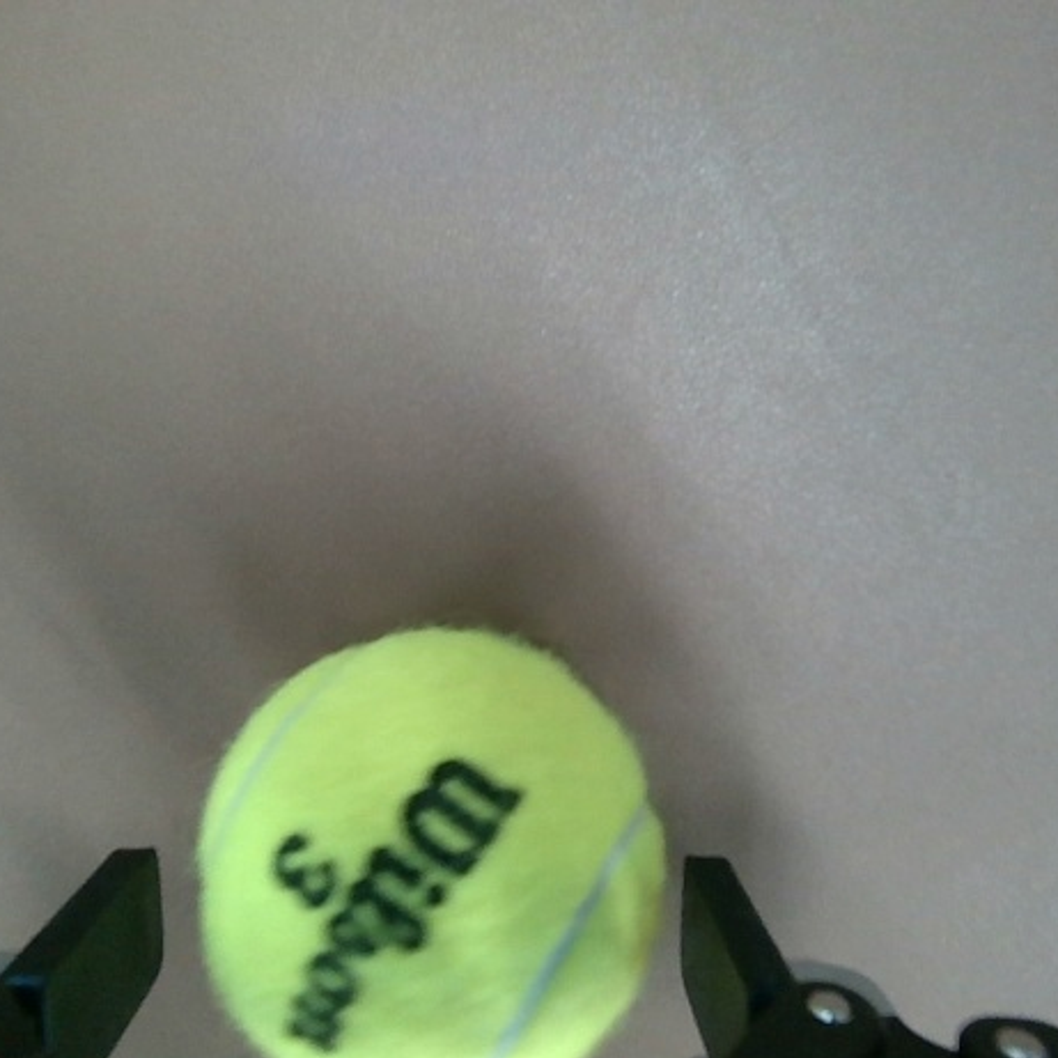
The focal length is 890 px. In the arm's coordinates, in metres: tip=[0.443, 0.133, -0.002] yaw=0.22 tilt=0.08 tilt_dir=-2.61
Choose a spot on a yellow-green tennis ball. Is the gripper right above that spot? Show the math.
Yellow-green tennis ball: pixel (432, 850)
Spot straight below the gripper: (429, 877)
Error right in the picture ≈ 0.007 m
Error up in the picture ≈ 0.027 m
Picture right, in the arm's axes = (cos(yaw), sin(yaw)) = (cos(0.22), sin(0.22)) = (0.976, 0.218)
Picture up, in the arm's axes = (-sin(yaw), cos(yaw)) = (-0.218, 0.976)
Move = error right · picture right + error up · picture up = 0.007 · (0.976, 0.218) + 0.027 · (-0.218, 0.976) = (0.001, 0.028) m
Goal = tip + move = (0.443, 0.133) + (0.001, 0.028) = (0.444, 0.161) m
Length of the move = √(0.001² + 0.028²) = 0.028 m
Lined up (within 0.02 m)? 0.028 ≥ 0.02, so no
